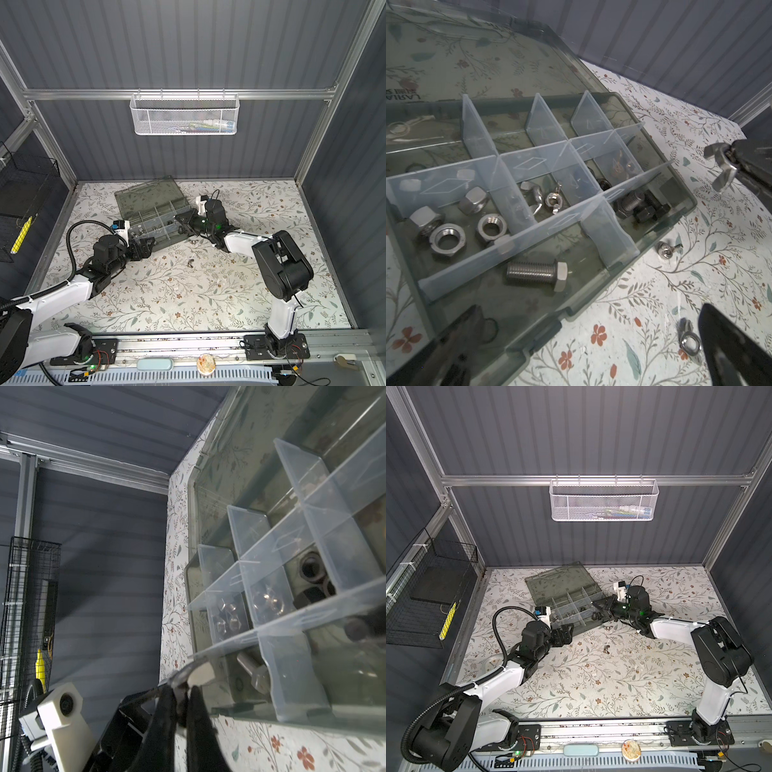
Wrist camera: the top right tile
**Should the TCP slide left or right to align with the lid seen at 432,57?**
left

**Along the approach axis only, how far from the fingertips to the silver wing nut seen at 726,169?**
about 8.1 cm

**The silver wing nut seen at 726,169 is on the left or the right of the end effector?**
right

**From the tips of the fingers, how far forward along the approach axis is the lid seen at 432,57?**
about 23.9 cm

